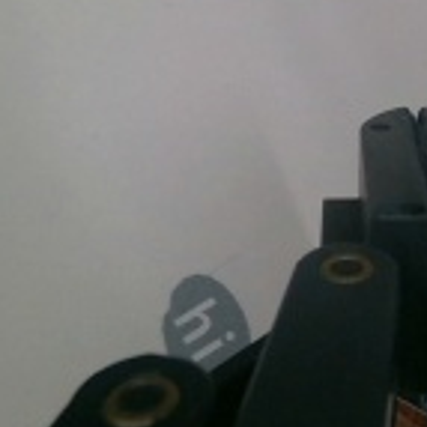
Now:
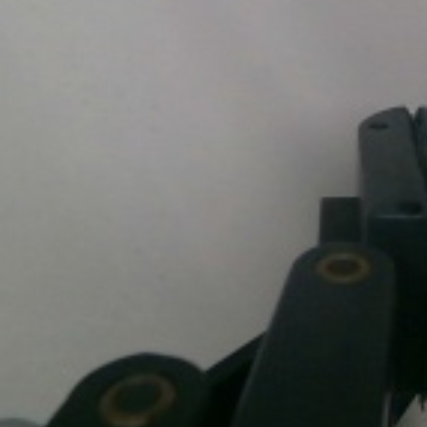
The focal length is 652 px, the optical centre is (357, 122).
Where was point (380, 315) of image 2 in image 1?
on the gripper
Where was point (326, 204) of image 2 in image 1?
on the gripper
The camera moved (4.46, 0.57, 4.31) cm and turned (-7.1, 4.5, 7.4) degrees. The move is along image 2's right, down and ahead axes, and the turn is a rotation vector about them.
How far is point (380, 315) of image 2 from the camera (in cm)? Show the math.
Match in image 1: it moves with the camera, so can't triangulate
Estimated depth: about 6.3 cm
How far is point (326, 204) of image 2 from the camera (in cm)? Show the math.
Match in image 1: it moves with the camera, so can't triangulate
Estimated depth: about 9.0 cm
